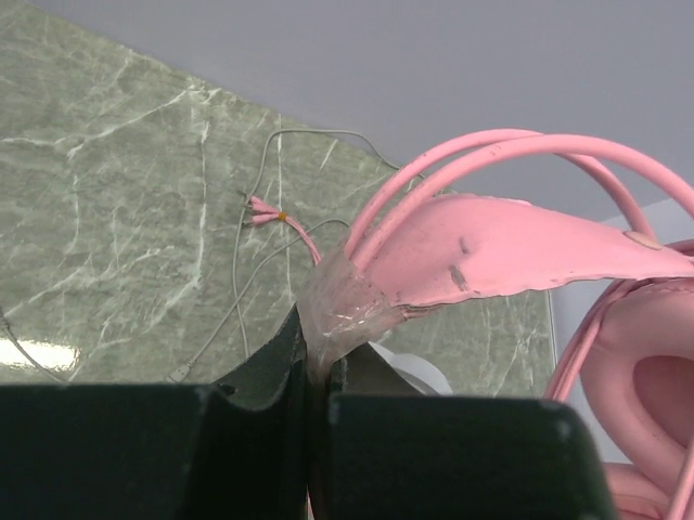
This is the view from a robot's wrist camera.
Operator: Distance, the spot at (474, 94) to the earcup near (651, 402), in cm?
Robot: It's about 46.7 centimeters.
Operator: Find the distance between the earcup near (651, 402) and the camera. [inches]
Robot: Roughly 6.5 inches from the viewpoint.
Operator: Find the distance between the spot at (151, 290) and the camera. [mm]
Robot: About 444 millimeters from the camera.
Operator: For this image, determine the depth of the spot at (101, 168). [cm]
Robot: I'd say 45.0 centimeters.
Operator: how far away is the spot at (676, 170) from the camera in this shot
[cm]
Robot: The depth is 65.3 centimeters.
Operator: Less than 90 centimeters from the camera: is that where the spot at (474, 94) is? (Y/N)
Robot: Y
